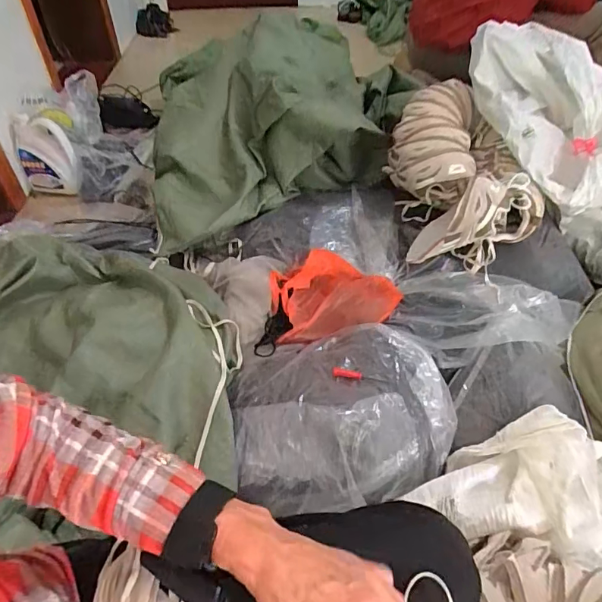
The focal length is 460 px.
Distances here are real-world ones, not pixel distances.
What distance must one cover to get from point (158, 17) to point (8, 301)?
2.184m

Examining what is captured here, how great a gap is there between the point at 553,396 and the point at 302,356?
0.456 metres

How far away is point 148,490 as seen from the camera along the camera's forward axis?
30.5 centimetres

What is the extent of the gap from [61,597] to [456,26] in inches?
70.90

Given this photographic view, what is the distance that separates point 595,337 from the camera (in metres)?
0.945

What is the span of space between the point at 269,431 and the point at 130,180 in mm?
1072

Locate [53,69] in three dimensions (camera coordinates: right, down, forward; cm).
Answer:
(-92.1, -86.2, 171.1)

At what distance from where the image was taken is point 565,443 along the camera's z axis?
687mm

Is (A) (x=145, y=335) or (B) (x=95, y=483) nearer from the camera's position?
(B) (x=95, y=483)

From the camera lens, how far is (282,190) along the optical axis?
1.127 meters

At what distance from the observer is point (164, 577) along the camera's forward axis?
33.3cm

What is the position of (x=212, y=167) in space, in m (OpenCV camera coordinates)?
(-0.221, -0.334, 1.149)

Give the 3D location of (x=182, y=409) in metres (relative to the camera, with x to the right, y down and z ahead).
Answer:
(-0.187, 0.171, 0.724)

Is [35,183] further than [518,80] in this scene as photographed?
Yes

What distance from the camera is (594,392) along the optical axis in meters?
0.874

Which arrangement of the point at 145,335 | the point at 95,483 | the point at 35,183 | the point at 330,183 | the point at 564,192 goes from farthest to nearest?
the point at 35,183 → the point at 330,183 → the point at 564,192 → the point at 145,335 → the point at 95,483

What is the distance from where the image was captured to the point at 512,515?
0.664 meters

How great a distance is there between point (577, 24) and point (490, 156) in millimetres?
674

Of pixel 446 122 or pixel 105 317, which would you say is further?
pixel 446 122

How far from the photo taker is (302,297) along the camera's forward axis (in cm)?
95.0

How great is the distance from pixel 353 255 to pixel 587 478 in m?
0.602

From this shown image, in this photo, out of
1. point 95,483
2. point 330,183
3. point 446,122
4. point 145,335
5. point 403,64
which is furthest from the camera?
point 403,64

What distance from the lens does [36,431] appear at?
307mm
